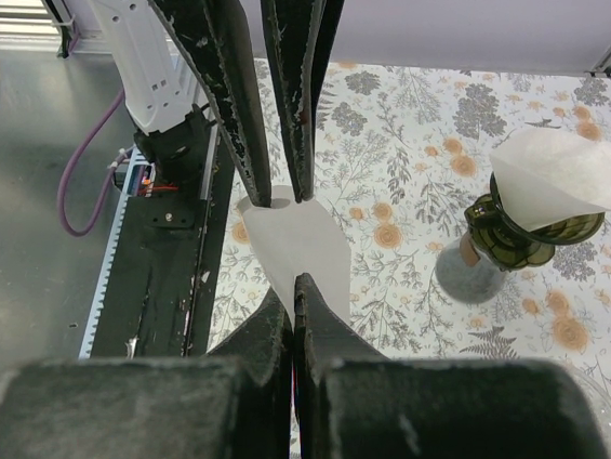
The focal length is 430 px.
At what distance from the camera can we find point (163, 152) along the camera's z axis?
1.735 ft

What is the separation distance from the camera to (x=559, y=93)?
751 millimetres

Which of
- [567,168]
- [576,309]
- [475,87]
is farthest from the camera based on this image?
[475,87]

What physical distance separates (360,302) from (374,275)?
0.044 m

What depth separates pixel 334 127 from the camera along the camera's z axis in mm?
700

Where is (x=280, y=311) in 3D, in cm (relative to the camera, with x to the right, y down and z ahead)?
(-0.6, 2.1, 10.6)

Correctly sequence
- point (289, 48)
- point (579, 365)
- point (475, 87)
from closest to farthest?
point (289, 48) → point (579, 365) → point (475, 87)

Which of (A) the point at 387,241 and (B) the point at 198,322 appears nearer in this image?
(B) the point at 198,322

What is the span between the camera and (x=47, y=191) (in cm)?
62.2

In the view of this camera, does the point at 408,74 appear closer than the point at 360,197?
No

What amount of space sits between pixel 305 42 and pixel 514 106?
749 mm

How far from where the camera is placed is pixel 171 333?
0.531 m

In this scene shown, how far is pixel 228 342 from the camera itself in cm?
8.8

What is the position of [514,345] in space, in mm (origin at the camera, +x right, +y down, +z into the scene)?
(267, 149, 540)

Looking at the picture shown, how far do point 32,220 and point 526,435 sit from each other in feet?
2.298

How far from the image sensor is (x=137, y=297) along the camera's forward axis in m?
0.550

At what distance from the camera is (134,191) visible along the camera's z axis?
2.061 ft

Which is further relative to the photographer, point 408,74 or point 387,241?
point 408,74

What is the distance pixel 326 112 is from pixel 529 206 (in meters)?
0.411

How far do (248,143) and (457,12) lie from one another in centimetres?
77.8

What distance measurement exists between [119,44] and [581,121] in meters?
0.723

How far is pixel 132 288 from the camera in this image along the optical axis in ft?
1.821

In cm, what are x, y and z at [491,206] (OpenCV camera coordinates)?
(18.0, -2.2, 41.0)
